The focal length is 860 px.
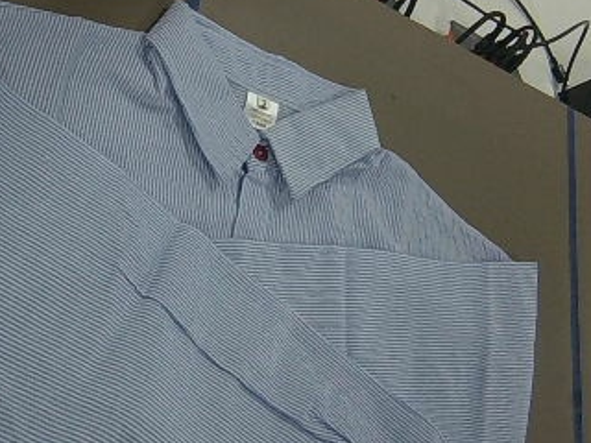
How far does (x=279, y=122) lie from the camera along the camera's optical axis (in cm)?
59.0

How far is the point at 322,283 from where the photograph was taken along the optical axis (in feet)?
1.905

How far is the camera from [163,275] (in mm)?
502

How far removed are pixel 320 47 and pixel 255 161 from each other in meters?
0.121

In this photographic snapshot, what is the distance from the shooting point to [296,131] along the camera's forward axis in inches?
23.45

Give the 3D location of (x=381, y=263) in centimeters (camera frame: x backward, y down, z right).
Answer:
(-62.1, 2.9, 6.0)

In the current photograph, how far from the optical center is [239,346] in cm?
52.4

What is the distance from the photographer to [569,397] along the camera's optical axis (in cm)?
72.0

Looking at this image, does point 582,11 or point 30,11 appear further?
point 582,11

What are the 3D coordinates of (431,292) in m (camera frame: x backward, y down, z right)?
(-0.645, 0.052, 0.098)

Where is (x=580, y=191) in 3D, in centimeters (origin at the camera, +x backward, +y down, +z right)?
(-80.6, -2.7, 25.3)

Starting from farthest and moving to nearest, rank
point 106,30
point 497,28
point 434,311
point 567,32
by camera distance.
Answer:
point 567,32
point 497,28
point 434,311
point 106,30

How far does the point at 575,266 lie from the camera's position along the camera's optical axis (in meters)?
0.770

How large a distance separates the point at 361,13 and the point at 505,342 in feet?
0.901

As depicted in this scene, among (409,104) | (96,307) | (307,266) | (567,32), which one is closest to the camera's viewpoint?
(96,307)

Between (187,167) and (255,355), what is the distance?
12.5cm

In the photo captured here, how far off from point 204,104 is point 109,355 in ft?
0.585

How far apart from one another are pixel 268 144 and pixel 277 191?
0.032m

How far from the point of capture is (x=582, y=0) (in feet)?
3.638

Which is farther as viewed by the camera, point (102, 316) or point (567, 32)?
point (567, 32)

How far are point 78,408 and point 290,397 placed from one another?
0.146 m

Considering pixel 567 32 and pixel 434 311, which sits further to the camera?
pixel 567 32

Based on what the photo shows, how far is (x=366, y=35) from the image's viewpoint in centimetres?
67.8
